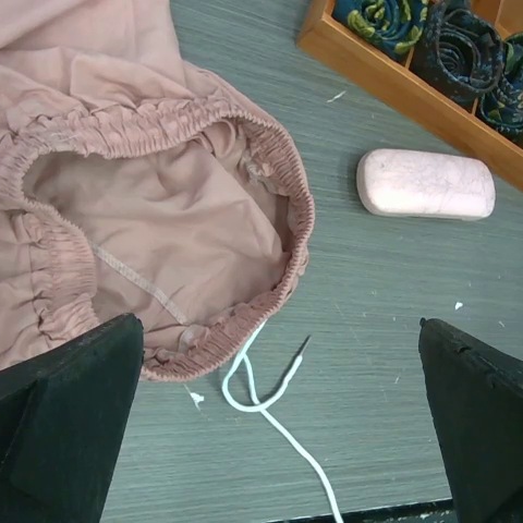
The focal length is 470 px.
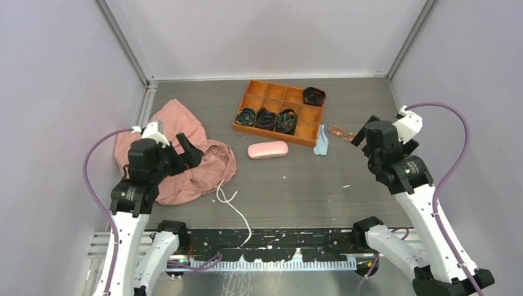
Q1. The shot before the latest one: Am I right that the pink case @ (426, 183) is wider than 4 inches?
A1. No

